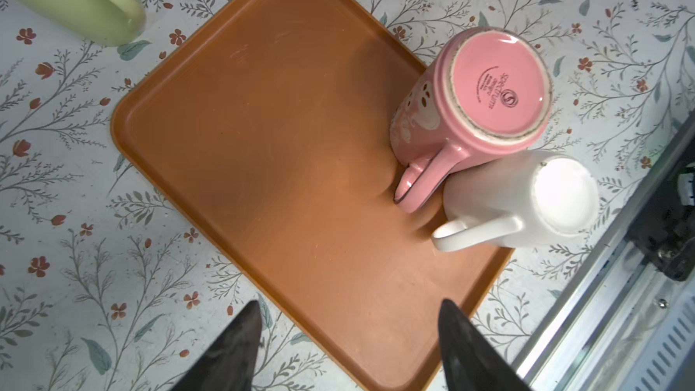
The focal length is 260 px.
Would a small rightward shift of the gripper, as seen by the wrist camera, take it toward or away from the pink mug located at (471, 115)?
Answer: toward
Coming at the pink mug located at (471, 115) from the side nearest the gripper: is that from the left or right in the image?
Answer: left
